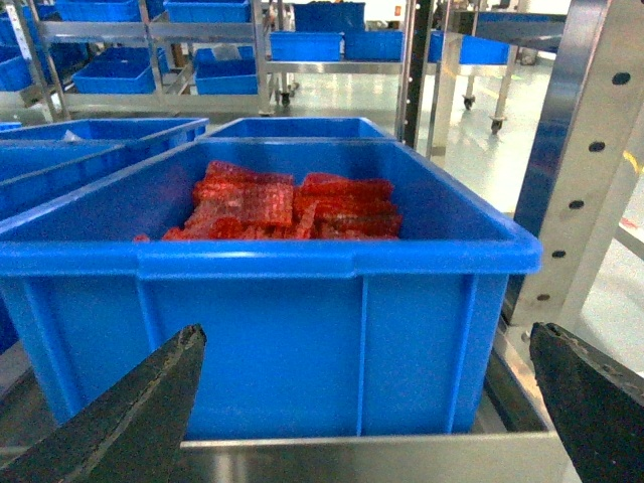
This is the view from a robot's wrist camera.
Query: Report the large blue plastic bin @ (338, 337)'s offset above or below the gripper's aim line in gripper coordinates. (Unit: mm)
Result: down by 108 millimeters
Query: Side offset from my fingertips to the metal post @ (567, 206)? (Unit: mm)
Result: right by 182 millimeters
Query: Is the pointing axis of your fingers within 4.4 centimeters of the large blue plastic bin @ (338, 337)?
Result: no
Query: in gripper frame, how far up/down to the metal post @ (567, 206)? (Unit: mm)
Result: down by 66 millimeters
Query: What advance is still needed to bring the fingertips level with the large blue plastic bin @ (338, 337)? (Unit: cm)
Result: 11.9 centimeters
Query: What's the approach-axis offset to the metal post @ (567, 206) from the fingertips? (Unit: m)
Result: 0.230 meters
